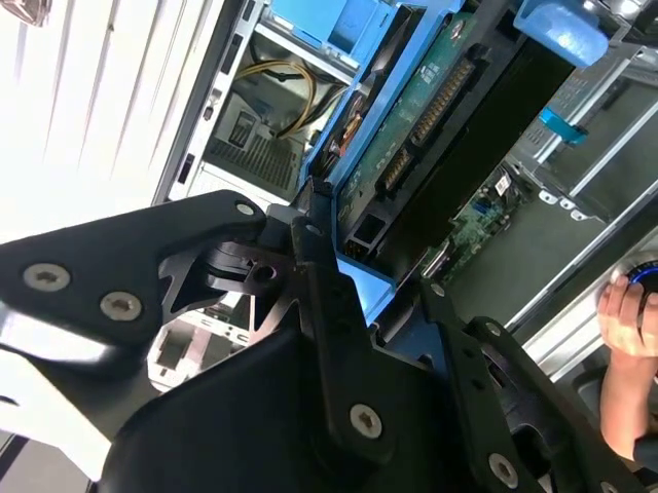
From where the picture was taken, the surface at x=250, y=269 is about 107 mm away.
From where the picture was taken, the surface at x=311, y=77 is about 385 mm away.
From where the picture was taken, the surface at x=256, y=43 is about 404 mm away.
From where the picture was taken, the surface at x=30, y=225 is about 536 mm away.
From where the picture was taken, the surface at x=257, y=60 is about 414 mm away.
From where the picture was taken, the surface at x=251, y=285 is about 108 mm away.
